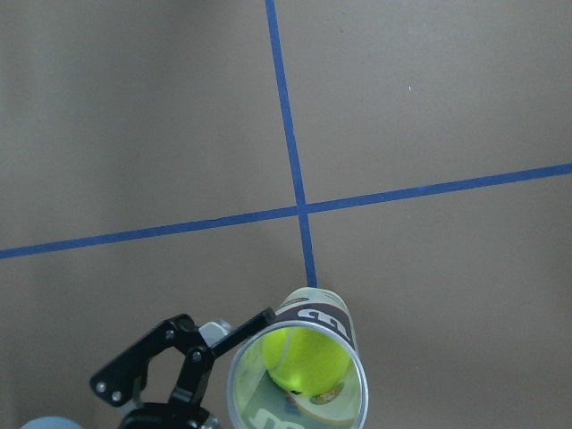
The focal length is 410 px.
Using depth, how far is the point at x=456, y=245 from the point at x=149, y=65 (meters)? Just the number.

0.388

Between the point at x=149, y=65 and the point at x=560, y=303, what's closest to the camera?

point at x=560, y=303

Estimate how far the point at x=349, y=177 lies from the point at x=488, y=406 in the physical scene. Use meters. Just the number.

0.263

